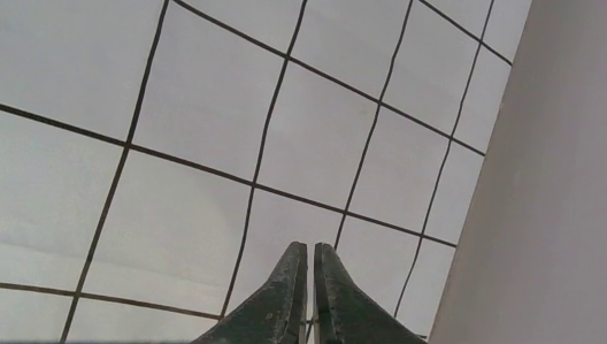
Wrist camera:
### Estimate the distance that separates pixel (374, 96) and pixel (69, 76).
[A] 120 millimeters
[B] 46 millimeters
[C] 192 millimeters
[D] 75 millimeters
C

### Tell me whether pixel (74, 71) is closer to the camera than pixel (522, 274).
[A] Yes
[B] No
A

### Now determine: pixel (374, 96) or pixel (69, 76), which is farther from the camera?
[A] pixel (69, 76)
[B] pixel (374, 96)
B

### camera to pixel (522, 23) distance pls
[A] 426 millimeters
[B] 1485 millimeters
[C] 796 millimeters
A

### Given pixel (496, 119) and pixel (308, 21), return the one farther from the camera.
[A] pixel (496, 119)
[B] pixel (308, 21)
A

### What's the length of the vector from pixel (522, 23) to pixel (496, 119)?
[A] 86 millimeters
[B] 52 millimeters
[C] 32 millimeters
A

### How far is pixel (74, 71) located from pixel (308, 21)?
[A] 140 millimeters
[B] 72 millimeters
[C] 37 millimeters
A

